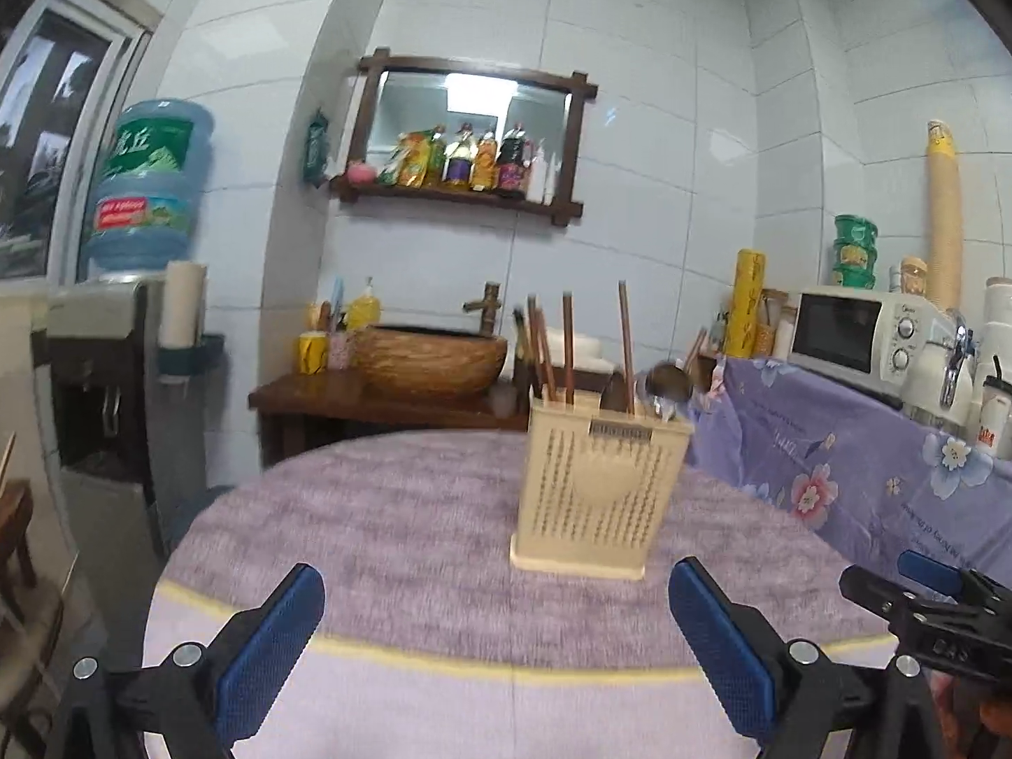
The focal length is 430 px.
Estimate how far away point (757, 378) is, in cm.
104.2
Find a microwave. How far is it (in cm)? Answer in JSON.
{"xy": [859, 336], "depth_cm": 74.7}
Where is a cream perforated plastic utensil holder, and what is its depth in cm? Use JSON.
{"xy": [602, 472], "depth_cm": 34.9}
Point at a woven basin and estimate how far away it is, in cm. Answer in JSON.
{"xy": [396, 358], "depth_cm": 88.9}
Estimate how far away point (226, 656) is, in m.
0.063
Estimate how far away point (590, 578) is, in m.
0.380
